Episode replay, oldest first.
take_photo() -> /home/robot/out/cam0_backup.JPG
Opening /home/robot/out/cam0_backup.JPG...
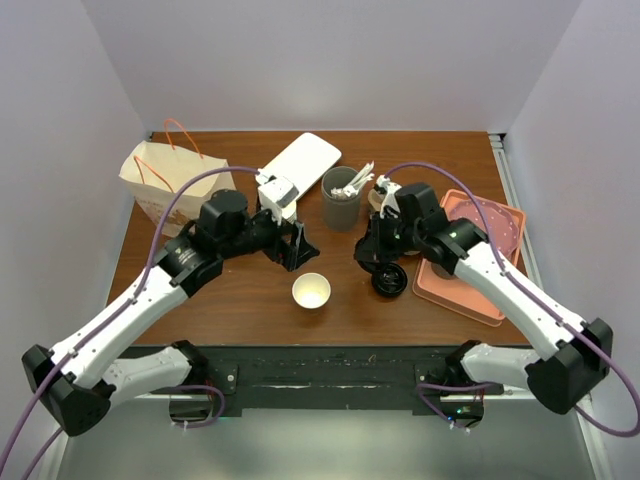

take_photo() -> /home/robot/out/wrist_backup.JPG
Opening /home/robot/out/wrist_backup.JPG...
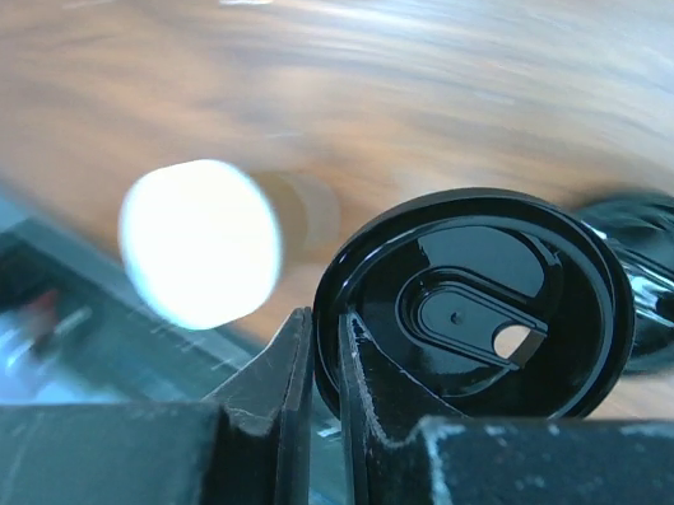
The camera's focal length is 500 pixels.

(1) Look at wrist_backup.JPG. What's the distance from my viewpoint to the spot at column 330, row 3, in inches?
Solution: 11.9
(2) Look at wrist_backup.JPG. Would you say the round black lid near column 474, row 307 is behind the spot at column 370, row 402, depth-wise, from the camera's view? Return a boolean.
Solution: True
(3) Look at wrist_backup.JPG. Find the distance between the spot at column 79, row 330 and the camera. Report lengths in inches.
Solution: 19.7
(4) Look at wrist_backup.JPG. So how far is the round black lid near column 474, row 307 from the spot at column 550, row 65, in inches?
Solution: 6.6
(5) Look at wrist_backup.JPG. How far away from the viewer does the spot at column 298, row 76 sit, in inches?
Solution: 12.8
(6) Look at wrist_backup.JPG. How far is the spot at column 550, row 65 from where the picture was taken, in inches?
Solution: 10.1
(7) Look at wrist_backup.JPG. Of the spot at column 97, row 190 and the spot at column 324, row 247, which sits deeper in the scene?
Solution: spot at column 97, row 190
